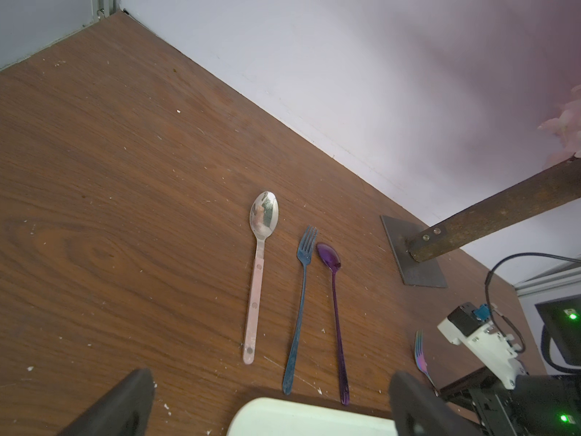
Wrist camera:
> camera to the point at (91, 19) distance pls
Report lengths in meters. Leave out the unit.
0.410
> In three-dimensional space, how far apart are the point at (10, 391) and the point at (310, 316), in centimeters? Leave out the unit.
29.6
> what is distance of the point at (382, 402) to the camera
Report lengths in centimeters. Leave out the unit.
32.4
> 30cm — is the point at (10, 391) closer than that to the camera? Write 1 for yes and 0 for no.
1
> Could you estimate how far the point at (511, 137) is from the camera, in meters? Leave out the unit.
0.522
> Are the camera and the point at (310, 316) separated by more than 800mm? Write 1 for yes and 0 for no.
0
